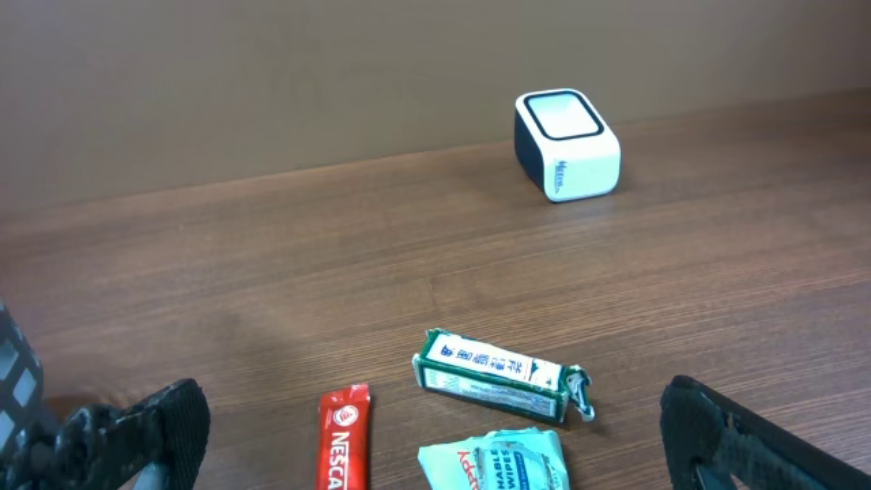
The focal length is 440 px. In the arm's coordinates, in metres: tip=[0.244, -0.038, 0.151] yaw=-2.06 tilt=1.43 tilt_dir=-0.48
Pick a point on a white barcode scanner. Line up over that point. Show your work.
White barcode scanner: pixel (566, 147)
Where the gripper would land: below the picture
Gap right in the picture ≈ 0.129 m
Gap up in the picture ≈ 0.377 m
Picture right, in the arm's axes = (cos(yaw), sin(yaw)) = (cos(-2.06), sin(-2.06)) = (-0.470, -0.883)
Picture up, in the arm's axes = (-sin(yaw), cos(yaw)) = (0.883, -0.470)
Move = gap right · picture right + gap up · picture up = 0.129 · (-0.470, -0.883) + 0.377 · (0.883, -0.470) = (0.272, -0.291) m
Target = tip + move = (0.244, -0.038) + (0.272, -0.291) = (0.516, -0.329) m
Distance to move = √(0.272² + (-0.291)²) = 0.398 m
Already lined up (within 0.02 m)? 0.398 ≥ 0.02, so no
